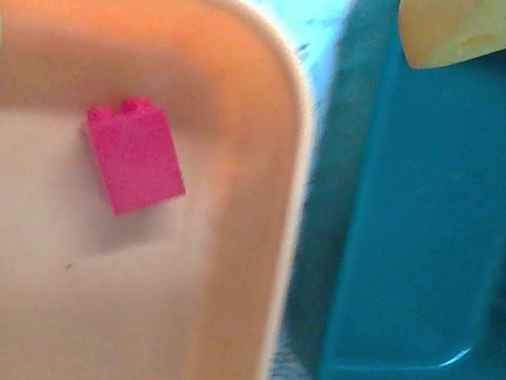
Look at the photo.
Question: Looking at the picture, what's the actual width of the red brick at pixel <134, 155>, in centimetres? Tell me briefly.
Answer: Something like 3.4 cm.

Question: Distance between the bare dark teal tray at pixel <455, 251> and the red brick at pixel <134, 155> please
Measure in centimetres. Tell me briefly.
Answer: Estimated: 20.8 cm.

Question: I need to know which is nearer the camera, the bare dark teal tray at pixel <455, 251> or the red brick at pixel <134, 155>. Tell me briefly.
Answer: The red brick.

